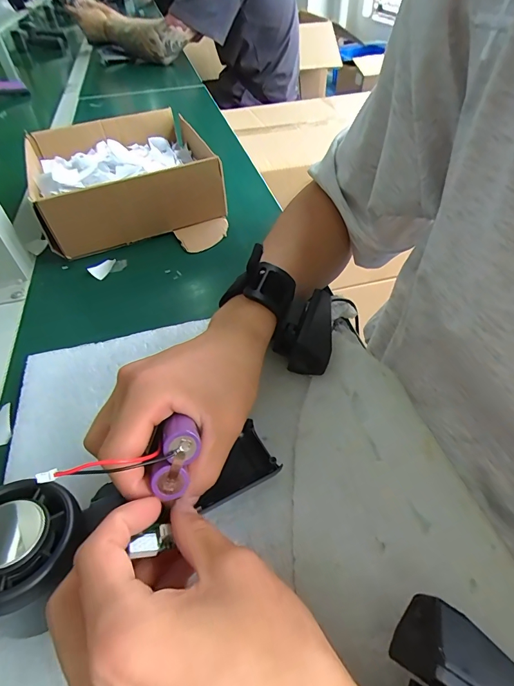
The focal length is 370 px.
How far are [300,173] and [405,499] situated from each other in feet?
2.119

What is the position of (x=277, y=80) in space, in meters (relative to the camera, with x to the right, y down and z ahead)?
(0.068, -0.852, 1.193)

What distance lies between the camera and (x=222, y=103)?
4.035ft

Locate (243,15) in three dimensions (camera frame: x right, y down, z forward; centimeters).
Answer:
(-3.8, -94.5, 106.0)

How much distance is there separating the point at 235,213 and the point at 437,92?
0.269 metres

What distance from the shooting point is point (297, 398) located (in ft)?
0.884

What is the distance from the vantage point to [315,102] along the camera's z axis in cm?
92.8

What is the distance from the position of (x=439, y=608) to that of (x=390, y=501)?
70mm

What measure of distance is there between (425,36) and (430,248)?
11.7 cm

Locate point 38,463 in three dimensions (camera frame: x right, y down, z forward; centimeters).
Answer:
(-14.3, 7.9, 24.1)

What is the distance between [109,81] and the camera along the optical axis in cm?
110.7

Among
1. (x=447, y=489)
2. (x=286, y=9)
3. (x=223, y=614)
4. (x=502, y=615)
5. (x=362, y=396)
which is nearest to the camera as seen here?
(x=223, y=614)

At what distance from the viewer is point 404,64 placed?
0.724ft

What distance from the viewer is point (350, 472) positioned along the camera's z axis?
230mm

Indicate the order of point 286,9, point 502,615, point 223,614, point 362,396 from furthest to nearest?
point 286,9, point 362,396, point 502,615, point 223,614

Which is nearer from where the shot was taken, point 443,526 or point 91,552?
point 91,552

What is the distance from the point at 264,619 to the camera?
0.419 ft

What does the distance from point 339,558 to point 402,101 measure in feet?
0.902

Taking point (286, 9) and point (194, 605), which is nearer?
point (194, 605)

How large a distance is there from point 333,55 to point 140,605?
6.582ft

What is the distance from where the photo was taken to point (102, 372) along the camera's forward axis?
0.291 metres

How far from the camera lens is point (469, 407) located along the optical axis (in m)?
0.236
